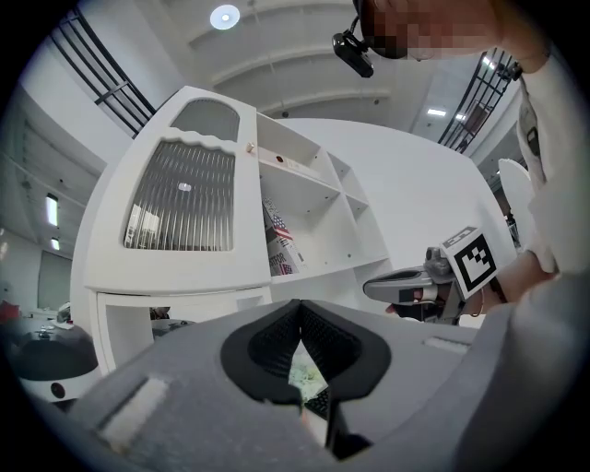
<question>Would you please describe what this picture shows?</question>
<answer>A fisheye view from a gripper shows its dark jaws in front of a white cabinet with a ribbed door and open shelves, with a person and another device bearing a black-and-white marker on the right.</answer>
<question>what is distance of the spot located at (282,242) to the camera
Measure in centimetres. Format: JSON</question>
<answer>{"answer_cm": 39.8}</answer>
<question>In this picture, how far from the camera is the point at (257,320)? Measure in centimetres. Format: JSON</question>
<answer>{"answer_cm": 7.5}</answer>
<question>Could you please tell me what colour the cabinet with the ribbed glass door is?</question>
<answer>White</answer>
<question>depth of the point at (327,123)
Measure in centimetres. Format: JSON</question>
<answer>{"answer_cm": 144.6}</answer>
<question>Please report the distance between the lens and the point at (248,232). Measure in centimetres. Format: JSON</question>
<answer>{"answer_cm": 24.5}</answer>
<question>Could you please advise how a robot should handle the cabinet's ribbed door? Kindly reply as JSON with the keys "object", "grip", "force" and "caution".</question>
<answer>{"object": "cabinet door with ribbed panel", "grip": "hold the knob or the edge of the frame", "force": "gentle", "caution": "avoid pressing on the ribbed panel and swing the door slowly"}</answer>
